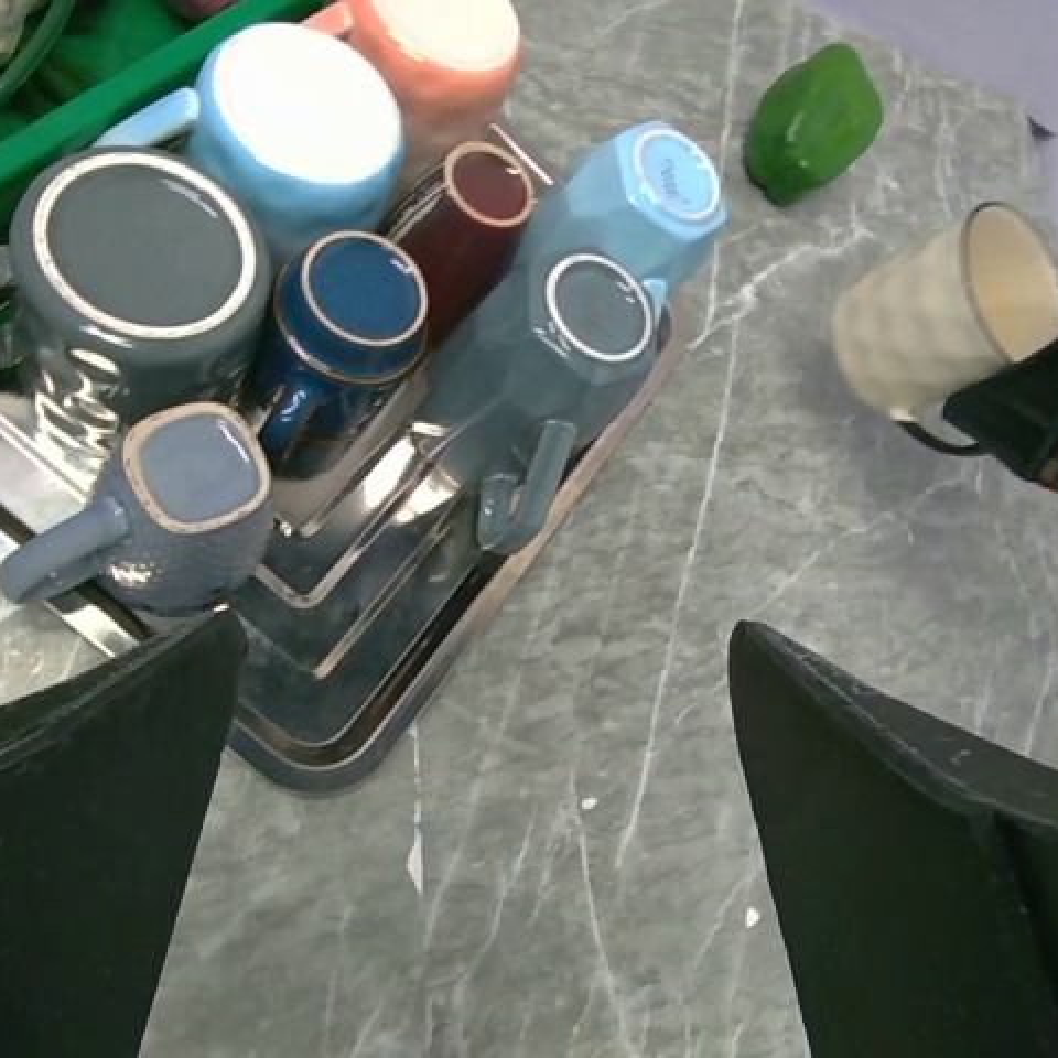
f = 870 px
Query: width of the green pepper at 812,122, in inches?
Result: 3.7 inches
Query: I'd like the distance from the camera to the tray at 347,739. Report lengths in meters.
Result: 0.360 meters
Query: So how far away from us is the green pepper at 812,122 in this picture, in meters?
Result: 0.537 meters
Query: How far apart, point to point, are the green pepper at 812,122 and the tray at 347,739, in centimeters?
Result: 46.4 centimeters
